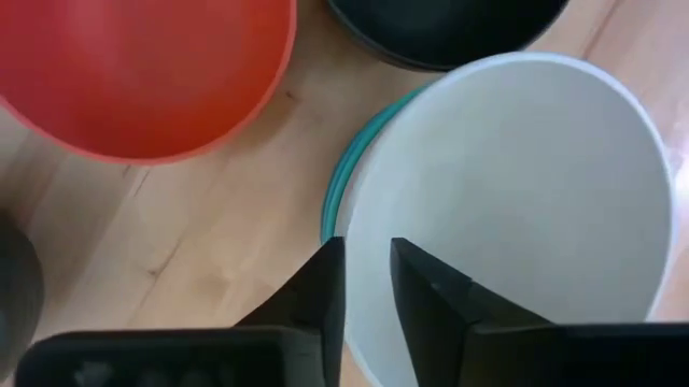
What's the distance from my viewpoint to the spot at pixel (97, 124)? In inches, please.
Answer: Approximately 7.2 in.
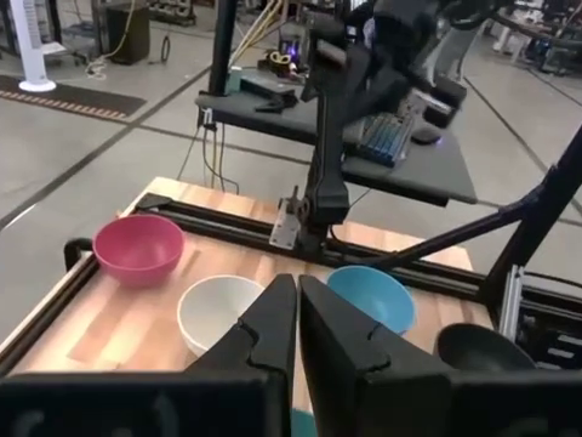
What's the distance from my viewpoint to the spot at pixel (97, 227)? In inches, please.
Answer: Approximately 81.1 in.
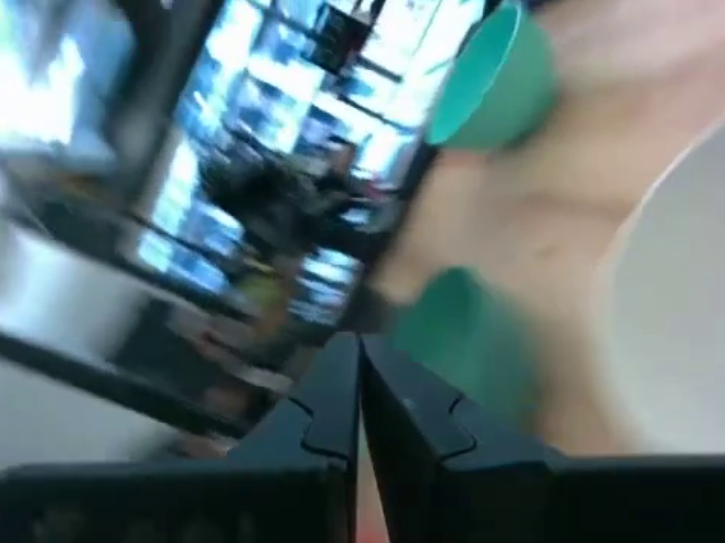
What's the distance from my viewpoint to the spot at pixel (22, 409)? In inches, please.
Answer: Approximately 134.3 in.
